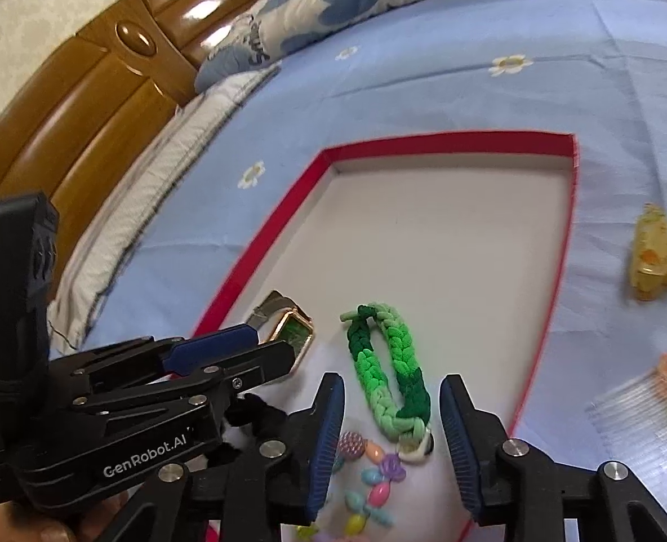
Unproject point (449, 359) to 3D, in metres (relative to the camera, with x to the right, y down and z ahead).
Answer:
(0.054, 0.042, 0.153)

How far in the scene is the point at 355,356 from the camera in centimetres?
17.5

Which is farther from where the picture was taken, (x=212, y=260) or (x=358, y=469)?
(x=212, y=260)

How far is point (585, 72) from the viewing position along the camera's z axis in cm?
20.8

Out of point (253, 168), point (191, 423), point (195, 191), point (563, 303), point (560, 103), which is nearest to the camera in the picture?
point (191, 423)

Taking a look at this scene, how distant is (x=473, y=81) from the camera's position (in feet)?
0.92

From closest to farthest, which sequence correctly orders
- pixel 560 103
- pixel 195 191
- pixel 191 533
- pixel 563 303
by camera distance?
1. pixel 191 533
2. pixel 563 303
3. pixel 560 103
4. pixel 195 191

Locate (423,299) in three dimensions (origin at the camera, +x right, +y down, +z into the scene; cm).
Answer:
(4.8, 1.5, 18.1)

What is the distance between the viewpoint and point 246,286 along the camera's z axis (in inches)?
10.35

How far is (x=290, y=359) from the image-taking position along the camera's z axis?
0.559 ft

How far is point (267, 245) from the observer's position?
0.27 m

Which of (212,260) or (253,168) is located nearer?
(212,260)

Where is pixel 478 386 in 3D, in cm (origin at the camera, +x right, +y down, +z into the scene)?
(6.3, 5.1, 13.7)

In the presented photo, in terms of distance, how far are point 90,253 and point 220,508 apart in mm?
648

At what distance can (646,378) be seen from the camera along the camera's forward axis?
94 mm

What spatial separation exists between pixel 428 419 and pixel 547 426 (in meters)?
0.05

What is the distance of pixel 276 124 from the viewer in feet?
1.58

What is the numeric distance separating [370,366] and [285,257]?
13.6 centimetres

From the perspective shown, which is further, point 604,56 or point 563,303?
point 604,56

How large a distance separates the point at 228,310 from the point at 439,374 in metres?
0.17

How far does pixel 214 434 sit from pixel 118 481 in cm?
3.9

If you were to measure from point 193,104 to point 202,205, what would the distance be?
19.32 inches

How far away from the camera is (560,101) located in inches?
8.14
